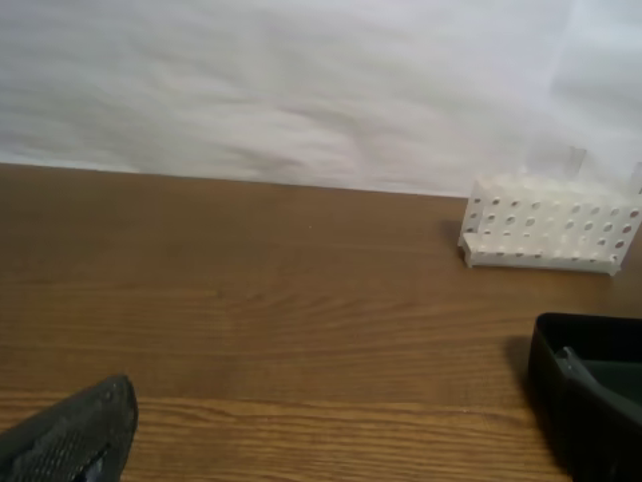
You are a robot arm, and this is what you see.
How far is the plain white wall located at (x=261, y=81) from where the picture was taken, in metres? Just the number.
0.564

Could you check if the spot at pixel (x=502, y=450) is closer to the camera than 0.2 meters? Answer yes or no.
no

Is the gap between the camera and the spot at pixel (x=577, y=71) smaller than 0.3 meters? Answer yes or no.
no

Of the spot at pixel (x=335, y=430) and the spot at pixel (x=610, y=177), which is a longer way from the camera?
spot at pixel (x=610, y=177)

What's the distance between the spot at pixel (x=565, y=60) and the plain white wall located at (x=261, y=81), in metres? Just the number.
0.393

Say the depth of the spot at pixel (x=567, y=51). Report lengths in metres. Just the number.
0.531

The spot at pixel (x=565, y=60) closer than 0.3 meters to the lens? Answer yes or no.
no

